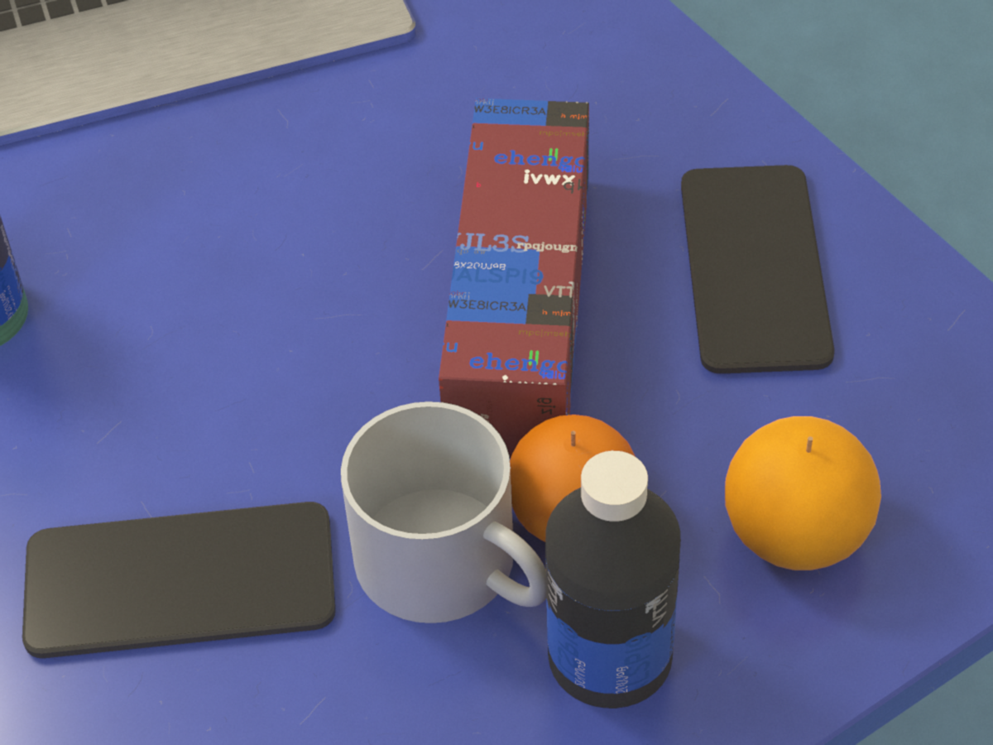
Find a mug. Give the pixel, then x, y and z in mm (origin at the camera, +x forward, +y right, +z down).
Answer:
(434,492), at (1117, -33, 65)

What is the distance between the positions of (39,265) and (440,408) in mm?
310

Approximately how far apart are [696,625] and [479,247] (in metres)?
0.241

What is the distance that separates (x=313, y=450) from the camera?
3.746ft

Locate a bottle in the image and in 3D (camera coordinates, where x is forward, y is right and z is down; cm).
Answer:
(611,585), at (95.1, 5.3, 9.8)

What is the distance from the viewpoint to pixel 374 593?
107.1cm

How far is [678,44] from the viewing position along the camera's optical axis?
133.8 cm

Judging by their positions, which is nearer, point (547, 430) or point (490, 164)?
point (547, 430)

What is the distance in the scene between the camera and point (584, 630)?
984 mm

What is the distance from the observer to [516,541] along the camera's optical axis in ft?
3.340

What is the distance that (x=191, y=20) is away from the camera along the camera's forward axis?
4.425 ft

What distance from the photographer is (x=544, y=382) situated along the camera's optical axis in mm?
1080

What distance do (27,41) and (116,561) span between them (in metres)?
0.415

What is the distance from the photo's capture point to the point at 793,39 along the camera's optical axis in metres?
2.274

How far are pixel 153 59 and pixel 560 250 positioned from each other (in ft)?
1.130

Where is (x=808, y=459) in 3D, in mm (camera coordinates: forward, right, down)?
(1037, 156, 43)

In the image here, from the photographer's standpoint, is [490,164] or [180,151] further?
[180,151]

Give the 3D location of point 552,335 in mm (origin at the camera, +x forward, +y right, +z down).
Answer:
(1100, 30, -20)

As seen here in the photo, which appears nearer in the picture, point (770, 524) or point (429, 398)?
point (770, 524)
